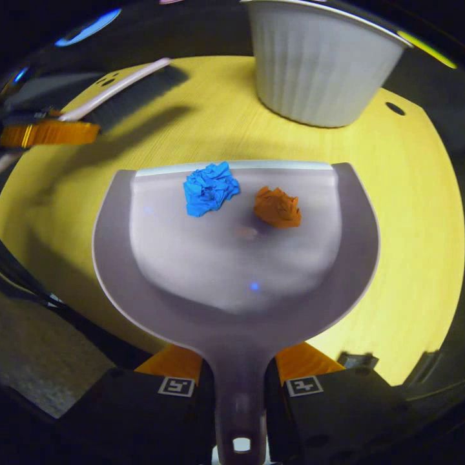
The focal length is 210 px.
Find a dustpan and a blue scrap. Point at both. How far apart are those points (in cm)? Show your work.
Dustpan: at (234, 286), depth: about 16.0 cm
Blue scrap: at (212, 186), depth: about 17.0 cm
Gap across the image: about 9.6 cm
Depth gap = 17.0 - 16.0 = 1.0 cm
Distance = sqrt(gap across the image^2 + depth gap^2) = sqrt(9.6^2 + 1.0^2) = 9.7 cm
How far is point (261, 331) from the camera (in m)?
0.126
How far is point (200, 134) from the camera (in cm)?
27.0
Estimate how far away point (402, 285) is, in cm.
19.3
